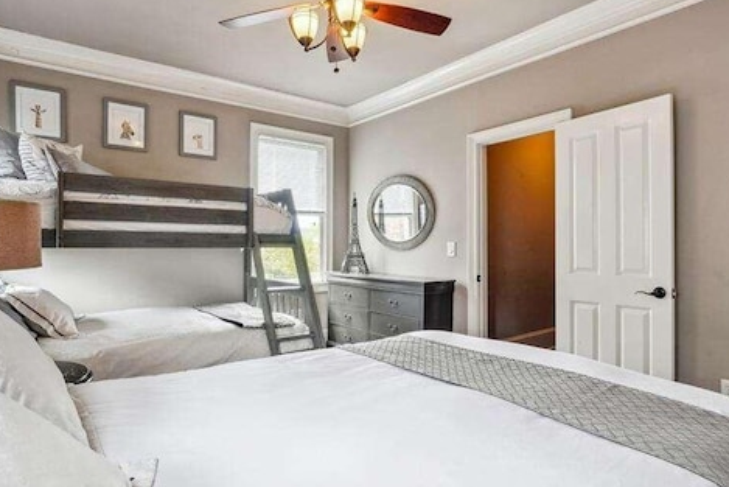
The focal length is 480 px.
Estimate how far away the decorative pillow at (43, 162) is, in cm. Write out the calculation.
Endpoints: (17, 151), (82, 151)
True size ≈ 37.1 cm
Size in pixels = 82 − 17 = 65 px
Depth = focal length × true size ÷ size in pixels = 480 × 37.1 ÷ 65 = 274.0 cm
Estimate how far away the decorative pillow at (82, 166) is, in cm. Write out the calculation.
Endpoints: (48, 156), (110, 174)
True size ≈ 39.6 cm
Size in pixels = √((110 − 48)² + (174 − 156)²) = 65 px
Depth = focal length × true size ÷ size in pixels = 480 × 39.6 ÷ 65 = 292.4 cm
